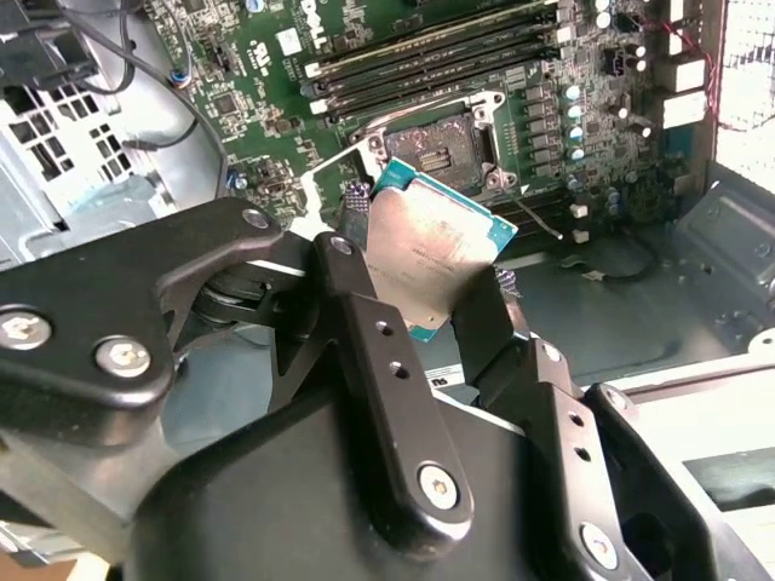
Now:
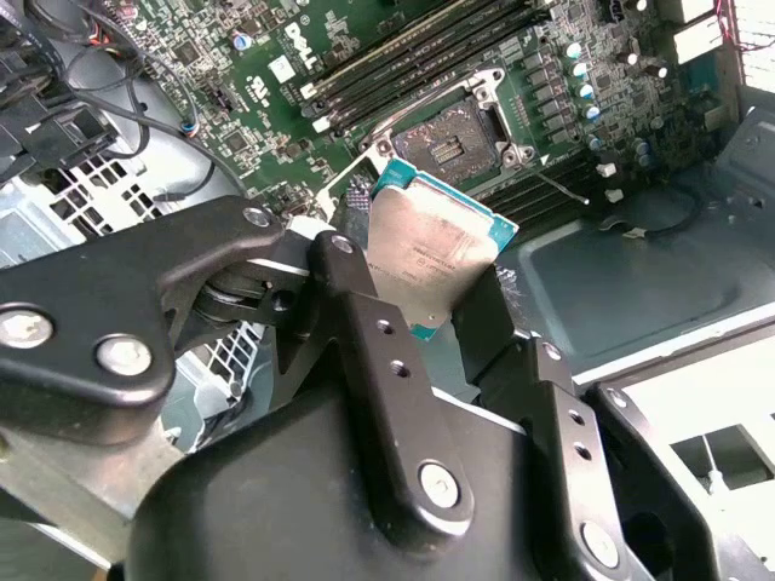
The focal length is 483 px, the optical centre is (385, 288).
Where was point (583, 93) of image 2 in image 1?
[572, 134]
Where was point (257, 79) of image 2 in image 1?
[261, 45]
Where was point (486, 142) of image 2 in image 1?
[474, 160]
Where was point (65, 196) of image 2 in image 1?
[28, 119]
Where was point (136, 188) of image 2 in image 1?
[106, 128]
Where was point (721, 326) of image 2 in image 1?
[662, 375]
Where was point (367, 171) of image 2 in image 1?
[353, 163]
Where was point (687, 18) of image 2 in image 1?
[678, 88]
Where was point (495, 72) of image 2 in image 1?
[497, 95]
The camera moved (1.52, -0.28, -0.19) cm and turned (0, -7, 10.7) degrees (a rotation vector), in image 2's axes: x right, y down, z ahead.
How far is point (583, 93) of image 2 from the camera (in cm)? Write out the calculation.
Match in image 1: (572, 134)
Lens distortion: small
With the camera's turn undone = (572, 134) rotated by (0, 7, -10.7) degrees = (609, 86)
Disparity in x = 609 - 583 = 26 px
Pixels from centre = 609 - 385 = 224 px
Depth = (focal length × move right - pixels from centre × move ahead) / disparity = (483 × 1.52 - 224 × (-0.19)) / 26 = (734.16 - (-42.56)) / 26 = 776.72 / 26 = 29.9 cm
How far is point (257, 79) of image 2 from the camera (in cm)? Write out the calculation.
Match in image 1: (261, 45)
Lens distortion: small
With the camera's turn undone = (261, 45) rotated by (0, 7, -10.7) degrees = (281, 73)
Disparity in x = 281 - 257 = 24 px
Pixels from centre = 281 - 385 = -104 px
Depth = (focal length × move right - pixels from centre × move ahead) / disparity = (483 × 1.52 - (-104) × (-0.19)) / 24 = (734.16 - 19.76) / 24 = 714.4 / 24 = 29.8 cm
